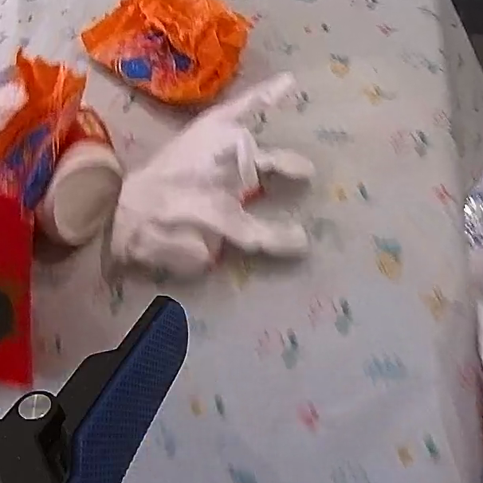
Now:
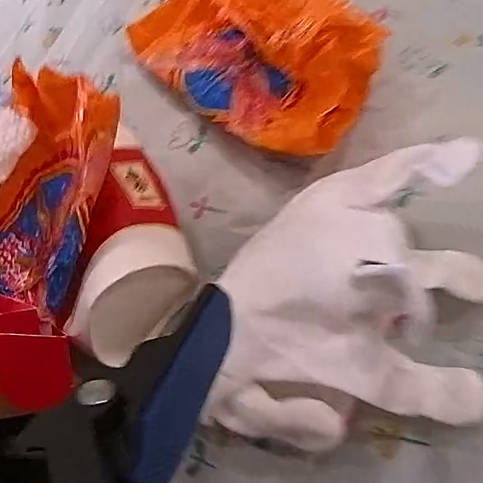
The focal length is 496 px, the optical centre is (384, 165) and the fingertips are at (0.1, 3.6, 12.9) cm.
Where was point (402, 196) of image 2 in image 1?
[258, 124]
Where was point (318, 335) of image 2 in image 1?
[194, 194]
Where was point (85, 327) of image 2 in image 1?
[50, 207]
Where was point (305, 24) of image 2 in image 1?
[198, 20]
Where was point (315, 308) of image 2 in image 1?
[192, 176]
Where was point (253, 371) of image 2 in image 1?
[153, 216]
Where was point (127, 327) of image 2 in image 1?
[79, 212]
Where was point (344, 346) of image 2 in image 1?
[210, 200]
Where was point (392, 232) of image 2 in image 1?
[244, 136]
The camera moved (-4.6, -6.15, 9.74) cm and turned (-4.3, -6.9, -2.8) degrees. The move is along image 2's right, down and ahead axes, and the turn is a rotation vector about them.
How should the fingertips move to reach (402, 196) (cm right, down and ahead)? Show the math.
Match in image 1: (258, 124)
Lens distortion: small
With the camera's turn undone = (258, 124) rotated by (4.3, 6.9, 2.8) degrees = (322, 83)
Shift in y = 83 - 196 = -113 px
Pixels from centre = 83 - 165 = -82 px
Depth = (focal length · move down - pixels from centre · move ahead) / shift = (496 · (-6.15) - (-82) · 9.74) / (-113) = (-3050.4 - (-798.68)) / (-113) = -2251.72 / (-113) = 19.9 cm
Right of the camera = (x - centre x) · depth / focal length = (402 - 384) · 19.9 / 496 = 0.7 cm
Down from the camera = (y - centre y) · depth / focal length = (196 - 165) · 19.9 / 496 = 1.2 cm
Offset = (right, down, depth) - fingertips = (0.7, 1.2, 19.9) - (0.1, 3.6, 12.9) = (0.6, -2.4, 7.0) cm
If I closed now, would that point be between the fingertips? no
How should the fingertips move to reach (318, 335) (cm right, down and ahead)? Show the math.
Match in image 1: (194, 194)
Lens distortion: significant, but it mostly cancels in the depth
With the camera's turn undone = (194, 194) rotated by (4.3, 6.9, 2.8) degrees = (260, 149)
Shift in y = 149 - 335 = -186 px
Pixels from centre = 149 - 165 = -16 px
Depth = (focal length · move down - pixels from centre · move ahead) / shift = (496 · (-6.15) - (-16) · 9.74) / (-186) = (-3050.4 - (-155.84)) / (-186) = -2894.56 / (-186) = 15.6 cm
Right of the camera ≈ -2.2 cm
Down from the camera ≈ 5.6 cm
Offset = (right, down, depth) - fingertips = (-2.2, 5.6, 15.6) - (0.1, 3.6, 12.9) = (-2.3, 2.0, 2.7) cm
If I closed now, would that point be between the fingertips? no
